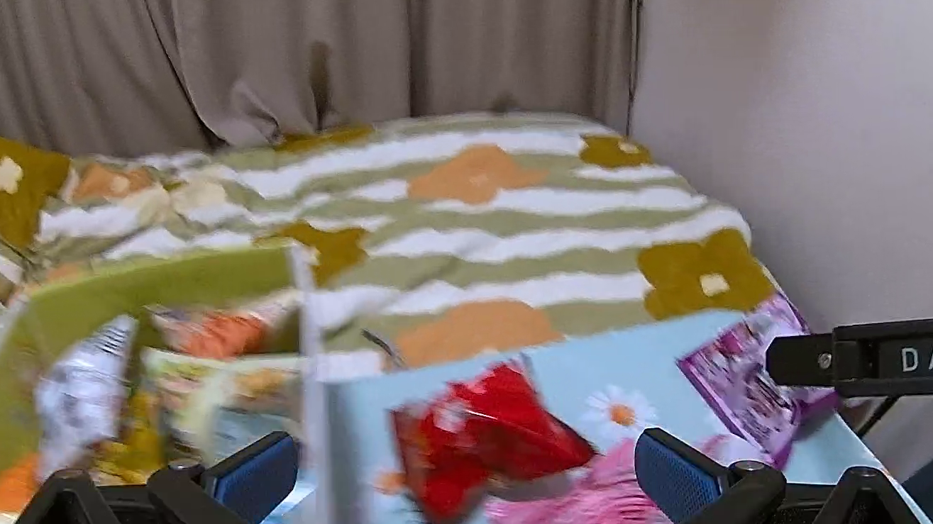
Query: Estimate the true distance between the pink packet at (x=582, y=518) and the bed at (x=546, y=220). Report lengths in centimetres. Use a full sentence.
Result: Measured in 3D, the distance from the pink packet at (x=582, y=518) to the bed at (x=546, y=220) is 75.1 cm.
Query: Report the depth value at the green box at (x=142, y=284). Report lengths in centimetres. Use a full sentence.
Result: The depth of the green box at (x=142, y=284) is 34.8 cm.
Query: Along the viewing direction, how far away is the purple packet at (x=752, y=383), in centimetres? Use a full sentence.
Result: From where the picture was taken, the purple packet at (x=752, y=383) is about 37.2 cm away.
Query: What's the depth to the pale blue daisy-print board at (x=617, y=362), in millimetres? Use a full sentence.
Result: From the viewpoint of this photo, the pale blue daisy-print board at (x=617, y=362) is 454 mm away.
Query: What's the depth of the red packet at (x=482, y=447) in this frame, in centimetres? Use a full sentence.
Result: From the viewpoint of this photo, the red packet at (x=482, y=447) is 31.2 cm away.
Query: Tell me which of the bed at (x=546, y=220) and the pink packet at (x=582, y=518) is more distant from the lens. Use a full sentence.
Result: Depth comparison of the bed at (x=546, y=220) and the pink packet at (x=582, y=518): the farther is the bed.
